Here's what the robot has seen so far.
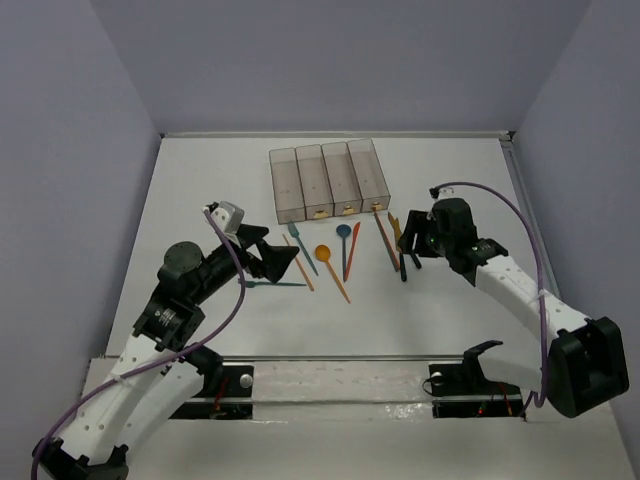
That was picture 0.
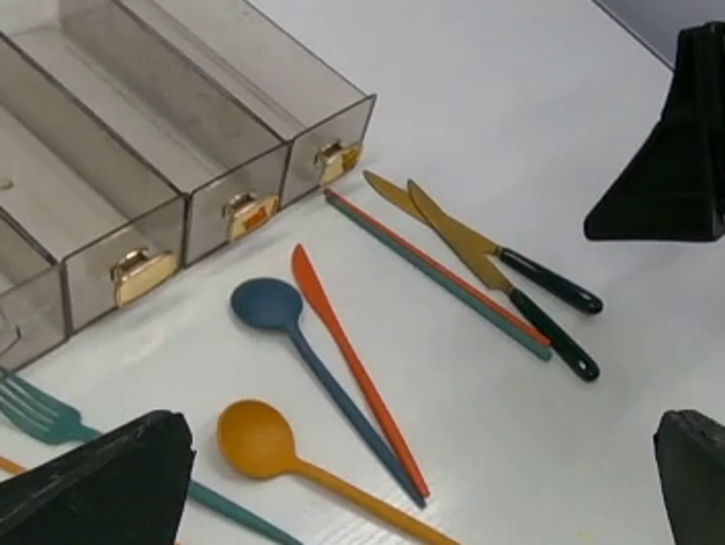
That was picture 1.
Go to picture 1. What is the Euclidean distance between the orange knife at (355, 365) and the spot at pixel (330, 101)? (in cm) 19.3cm.
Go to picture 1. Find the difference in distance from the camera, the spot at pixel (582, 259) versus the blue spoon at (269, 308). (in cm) 9.7cm.
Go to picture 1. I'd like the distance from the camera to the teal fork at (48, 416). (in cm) 41.8cm.
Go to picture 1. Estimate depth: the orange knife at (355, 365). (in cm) 47.5cm.
